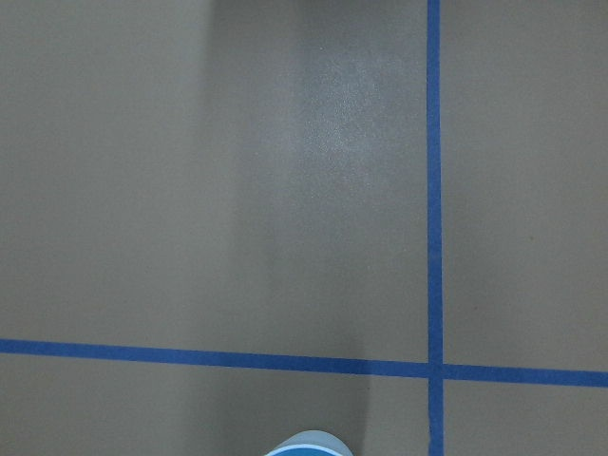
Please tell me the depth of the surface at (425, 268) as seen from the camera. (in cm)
31.5 cm or so.
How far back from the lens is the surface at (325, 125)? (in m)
Roughly 0.342 m.
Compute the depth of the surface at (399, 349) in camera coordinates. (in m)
0.306 m or so.
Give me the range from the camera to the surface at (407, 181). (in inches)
Approximately 12.9 in.
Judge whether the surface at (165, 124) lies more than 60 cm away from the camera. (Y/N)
N.
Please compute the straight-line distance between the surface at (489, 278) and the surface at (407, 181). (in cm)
The distance is about 9.1 cm.
